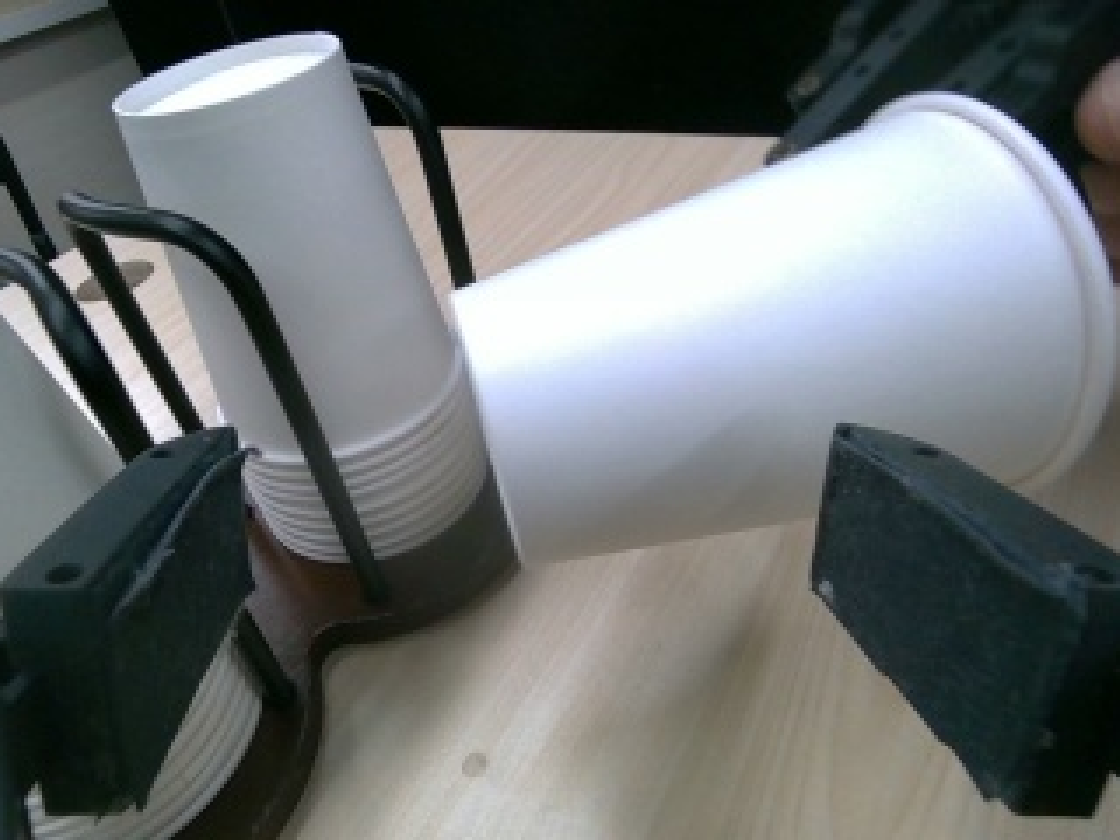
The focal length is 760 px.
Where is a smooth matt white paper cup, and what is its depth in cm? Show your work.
Pixel: (873, 288)
Opposite edges: (483, 414), (1105, 258)
Apparent size = sqrt((1105 - 483)**2 + (414 - 258)**2) = 641 px
Real size ~ 9.2 cm
Distance = focal length * real size / apparent size = 760 * 9.2 / 641 = 10.9 cm
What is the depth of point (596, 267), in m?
0.124
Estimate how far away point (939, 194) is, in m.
0.114
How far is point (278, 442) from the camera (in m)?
0.199
